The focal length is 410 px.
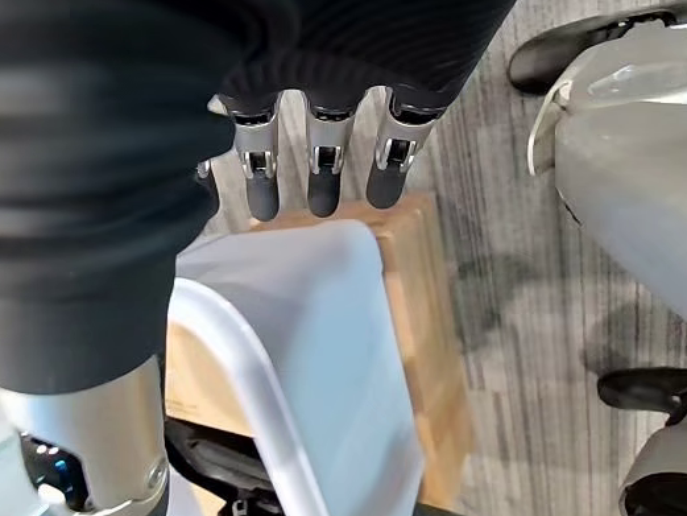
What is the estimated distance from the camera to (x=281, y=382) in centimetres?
27.5

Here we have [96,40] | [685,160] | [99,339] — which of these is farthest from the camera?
[685,160]

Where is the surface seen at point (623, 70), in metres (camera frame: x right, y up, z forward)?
(0.170, 0.115, 0.277)

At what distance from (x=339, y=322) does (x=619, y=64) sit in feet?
0.88

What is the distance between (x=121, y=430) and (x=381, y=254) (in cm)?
43.3

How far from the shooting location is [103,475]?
0.08 meters

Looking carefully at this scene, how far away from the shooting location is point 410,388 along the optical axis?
0.57 metres

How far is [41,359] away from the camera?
0.06m

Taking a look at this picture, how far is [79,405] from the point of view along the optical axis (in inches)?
2.63

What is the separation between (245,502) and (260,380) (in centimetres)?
26.2

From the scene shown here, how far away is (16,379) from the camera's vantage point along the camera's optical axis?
0.06m

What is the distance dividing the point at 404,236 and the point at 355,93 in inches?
16.96

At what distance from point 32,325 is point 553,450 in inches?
31.48

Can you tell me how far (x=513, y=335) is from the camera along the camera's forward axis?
654 millimetres

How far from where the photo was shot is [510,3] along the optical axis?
0.07 meters

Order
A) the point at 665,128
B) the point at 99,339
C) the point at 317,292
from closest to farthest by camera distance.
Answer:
the point at 99,339 → the point at 665,128 → the point at 317,292

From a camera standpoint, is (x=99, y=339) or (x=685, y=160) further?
(x=685, y=160)

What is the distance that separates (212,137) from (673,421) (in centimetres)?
63.0

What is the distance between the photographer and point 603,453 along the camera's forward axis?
0.66 meters

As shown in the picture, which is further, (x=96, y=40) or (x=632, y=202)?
(x=632, y=202)

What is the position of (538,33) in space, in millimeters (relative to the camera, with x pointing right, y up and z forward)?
(224, 259, 516)

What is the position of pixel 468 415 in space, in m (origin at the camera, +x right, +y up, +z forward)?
(0.214, -0.271, 0.735)

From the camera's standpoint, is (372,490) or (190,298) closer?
(190,298)
